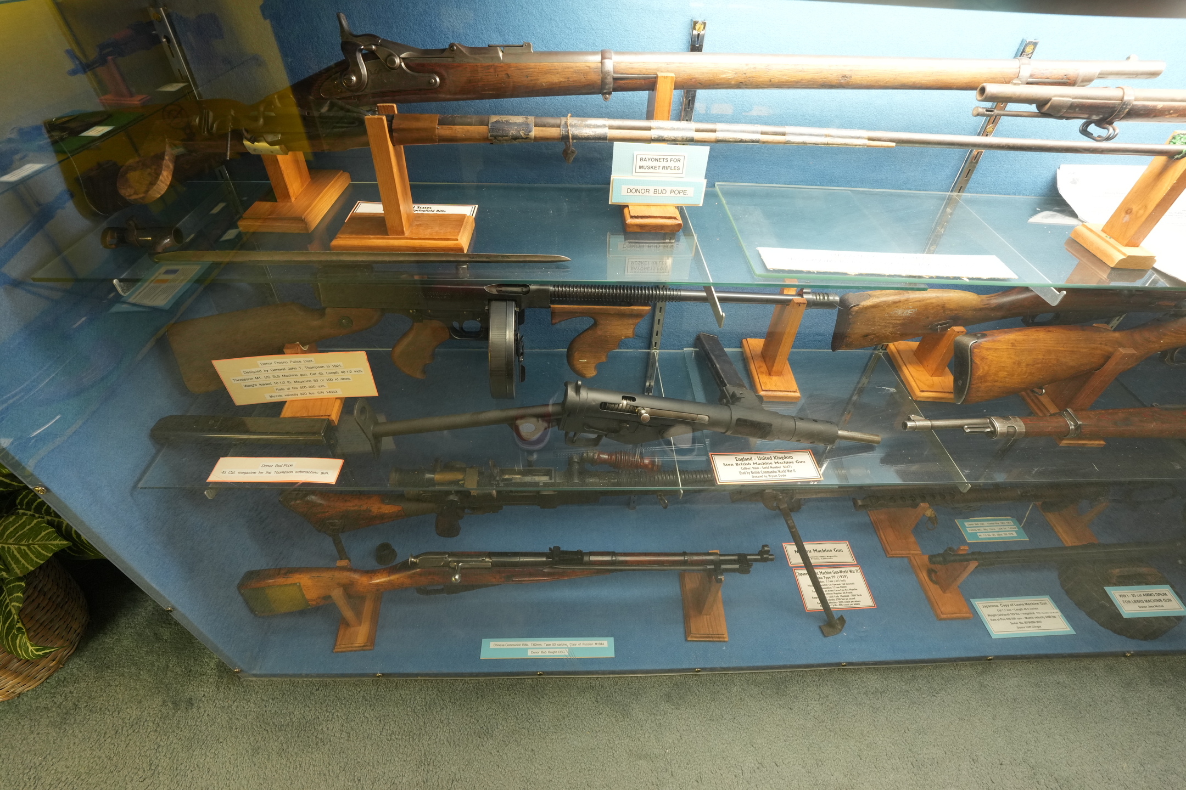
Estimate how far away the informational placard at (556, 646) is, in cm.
103.3
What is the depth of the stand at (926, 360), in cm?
86.7
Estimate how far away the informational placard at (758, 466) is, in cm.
76.8
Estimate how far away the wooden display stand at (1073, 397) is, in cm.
81.7
